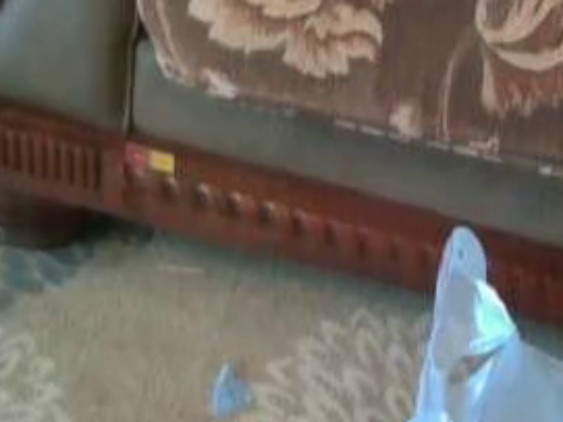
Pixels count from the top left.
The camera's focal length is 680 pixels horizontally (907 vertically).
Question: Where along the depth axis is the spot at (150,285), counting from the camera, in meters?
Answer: Maybe 0.929 m.

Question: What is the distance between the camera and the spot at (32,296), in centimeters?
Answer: Its depth is about 88.8 cm.

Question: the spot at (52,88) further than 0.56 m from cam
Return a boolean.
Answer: true

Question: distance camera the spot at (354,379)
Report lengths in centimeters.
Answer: Maybe 84.7 cm.

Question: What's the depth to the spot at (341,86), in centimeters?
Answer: Approximately 68.7 cm.

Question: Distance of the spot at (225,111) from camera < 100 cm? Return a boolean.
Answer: true

